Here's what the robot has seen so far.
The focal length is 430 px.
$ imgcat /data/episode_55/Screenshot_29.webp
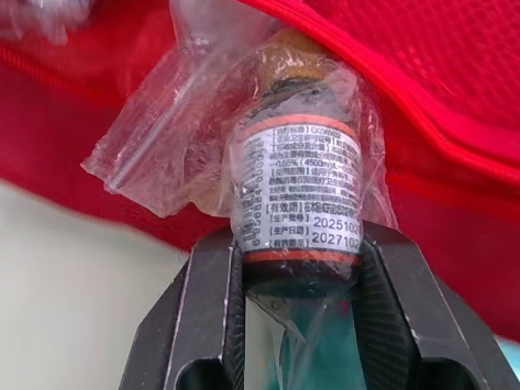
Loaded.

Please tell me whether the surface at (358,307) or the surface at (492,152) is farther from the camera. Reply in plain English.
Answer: Farther: the surface at (492,152)
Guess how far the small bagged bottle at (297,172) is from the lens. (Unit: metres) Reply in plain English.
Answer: Looks like 0.078 meters.
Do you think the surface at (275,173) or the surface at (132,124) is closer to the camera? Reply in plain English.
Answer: The surface at (275,173) is closest.
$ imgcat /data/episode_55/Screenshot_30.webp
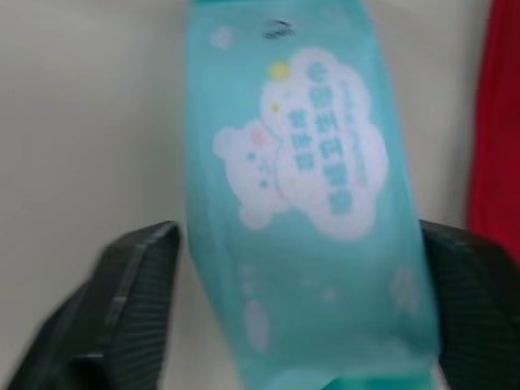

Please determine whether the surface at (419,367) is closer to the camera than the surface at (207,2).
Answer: Yep
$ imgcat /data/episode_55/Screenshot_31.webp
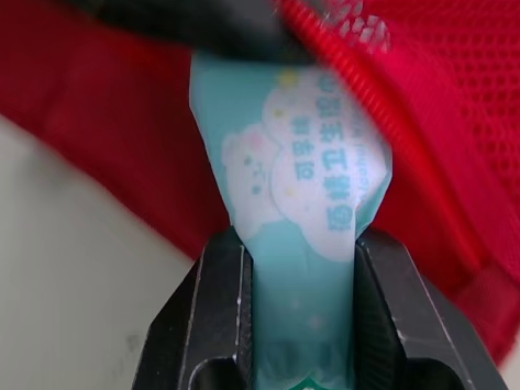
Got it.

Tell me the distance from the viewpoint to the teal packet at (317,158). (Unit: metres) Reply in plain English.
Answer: About 0.072 meters.
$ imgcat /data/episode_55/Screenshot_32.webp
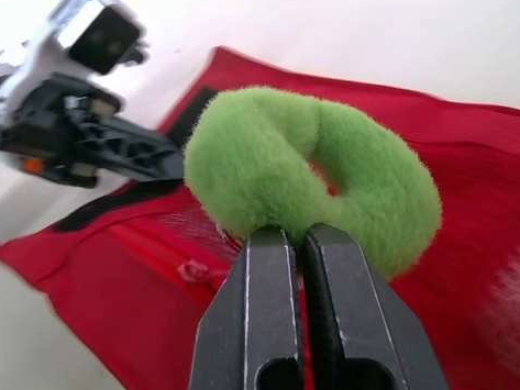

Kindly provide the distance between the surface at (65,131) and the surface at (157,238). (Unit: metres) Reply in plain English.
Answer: I get 0.108 meters.
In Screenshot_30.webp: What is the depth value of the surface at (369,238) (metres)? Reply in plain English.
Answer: Roughly 0.082 meters.
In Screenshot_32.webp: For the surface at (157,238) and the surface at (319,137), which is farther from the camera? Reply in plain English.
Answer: The surface at (157,238) is further away.
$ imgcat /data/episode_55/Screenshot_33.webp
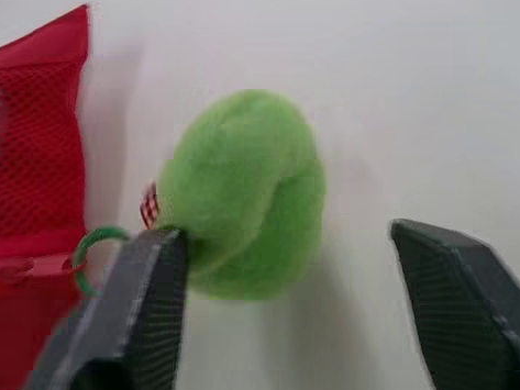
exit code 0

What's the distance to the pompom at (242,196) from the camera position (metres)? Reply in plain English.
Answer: Roughly 0.098 meters from the viewpoint.
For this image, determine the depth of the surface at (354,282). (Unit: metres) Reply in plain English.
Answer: 0.122 meters, roughly.
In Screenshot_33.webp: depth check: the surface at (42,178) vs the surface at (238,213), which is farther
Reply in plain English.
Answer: Farther: the surface at (42,178)
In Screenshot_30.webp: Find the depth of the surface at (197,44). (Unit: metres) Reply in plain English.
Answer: Roughly 0.097 meters.
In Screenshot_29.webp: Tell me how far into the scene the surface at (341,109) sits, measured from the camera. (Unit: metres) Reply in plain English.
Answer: It's roughly 0.087 meters from the lens.
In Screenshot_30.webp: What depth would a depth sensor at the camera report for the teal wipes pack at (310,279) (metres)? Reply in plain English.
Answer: 0.081 meters.
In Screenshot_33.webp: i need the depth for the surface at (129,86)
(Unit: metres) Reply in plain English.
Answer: I'd say 0.216 meters.
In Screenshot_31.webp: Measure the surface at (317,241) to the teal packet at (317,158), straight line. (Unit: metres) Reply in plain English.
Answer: Around 0.014 meters.
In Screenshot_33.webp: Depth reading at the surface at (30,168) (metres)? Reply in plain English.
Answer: Depth: 0.176 meters.
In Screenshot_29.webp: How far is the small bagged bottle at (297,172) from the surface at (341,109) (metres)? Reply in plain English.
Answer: Best guess: 0.019 meters.
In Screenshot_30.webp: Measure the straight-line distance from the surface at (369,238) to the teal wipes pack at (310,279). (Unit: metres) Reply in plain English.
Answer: Estimated: 0.014 meters.
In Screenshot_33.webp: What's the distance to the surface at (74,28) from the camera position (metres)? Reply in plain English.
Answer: Maybe 0.220 meters.
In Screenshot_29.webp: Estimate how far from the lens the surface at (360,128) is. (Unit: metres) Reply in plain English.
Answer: Depth: 0.091 meters.
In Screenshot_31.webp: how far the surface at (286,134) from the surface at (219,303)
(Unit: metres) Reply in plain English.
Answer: Somewhere around 0.031 meters.
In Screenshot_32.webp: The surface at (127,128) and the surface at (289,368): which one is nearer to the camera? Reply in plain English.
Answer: The surface at (289,368), I think.
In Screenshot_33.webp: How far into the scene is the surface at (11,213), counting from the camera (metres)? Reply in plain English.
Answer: Roughly 0.162 meters.
